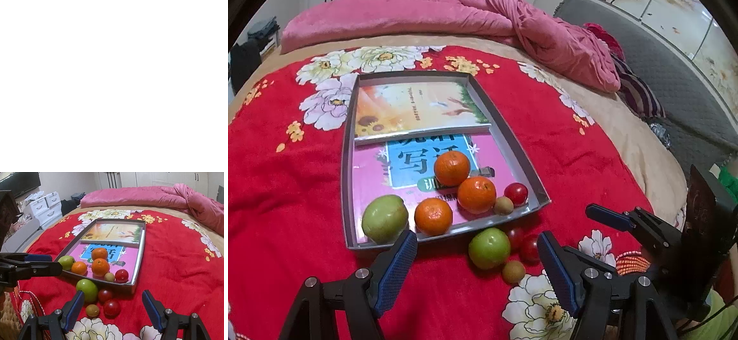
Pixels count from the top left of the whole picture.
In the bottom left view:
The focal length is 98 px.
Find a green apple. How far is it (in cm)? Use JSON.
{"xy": [87, 292], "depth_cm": 17.5}
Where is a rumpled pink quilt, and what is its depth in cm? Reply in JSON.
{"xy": [147, 197], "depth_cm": 56.7}
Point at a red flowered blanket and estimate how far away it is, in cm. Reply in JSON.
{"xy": [179, 265], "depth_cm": 21.4}
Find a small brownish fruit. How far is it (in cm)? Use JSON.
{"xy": [92, 310], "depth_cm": 16.6}
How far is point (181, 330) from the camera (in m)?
0.11
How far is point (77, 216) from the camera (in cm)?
54.8
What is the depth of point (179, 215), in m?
0.47
